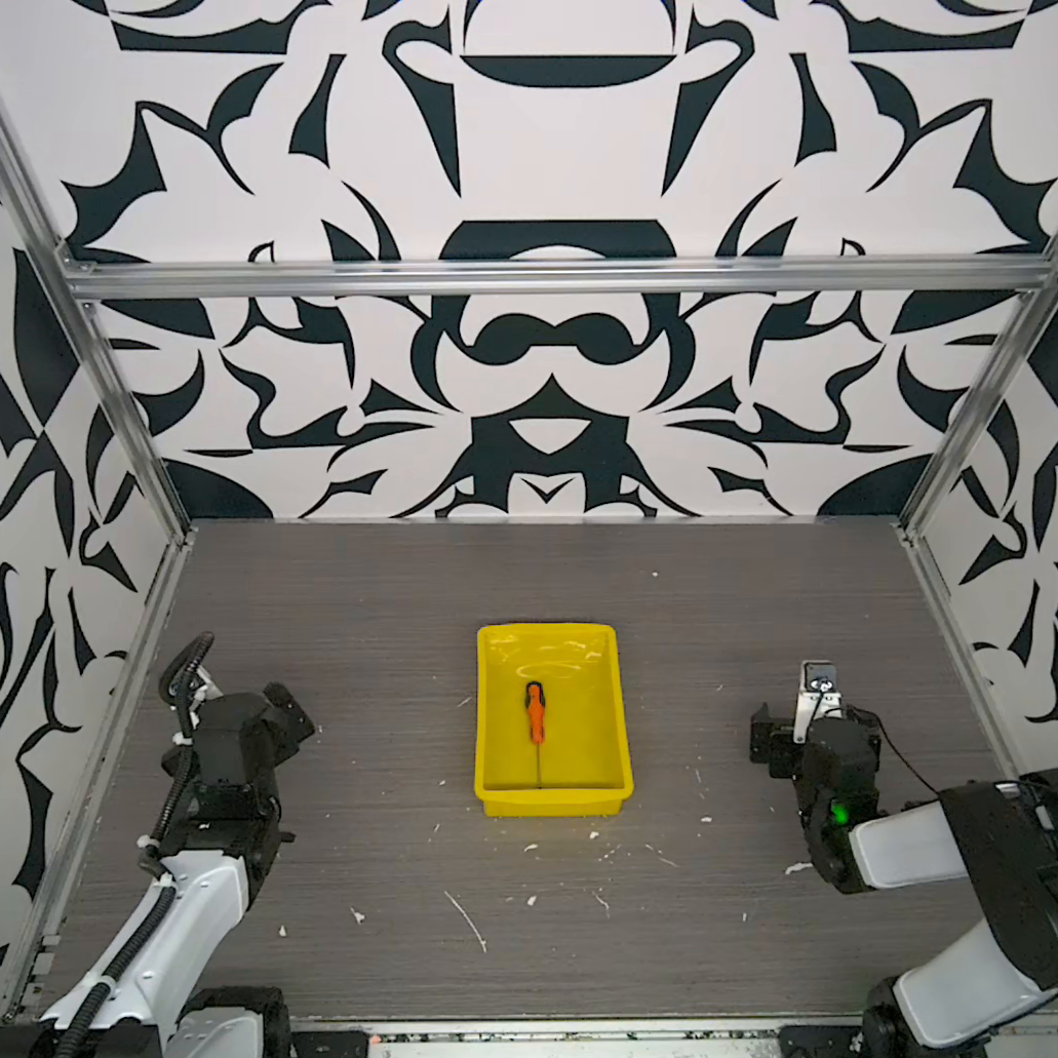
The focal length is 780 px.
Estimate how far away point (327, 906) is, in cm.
86.7
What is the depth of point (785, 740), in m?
0.872
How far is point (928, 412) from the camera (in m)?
1.124
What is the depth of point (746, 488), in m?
1.241
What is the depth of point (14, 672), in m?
0.890
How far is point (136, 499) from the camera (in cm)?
119.1
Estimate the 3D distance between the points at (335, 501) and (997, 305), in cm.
97.1
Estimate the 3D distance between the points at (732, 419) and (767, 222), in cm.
29.0
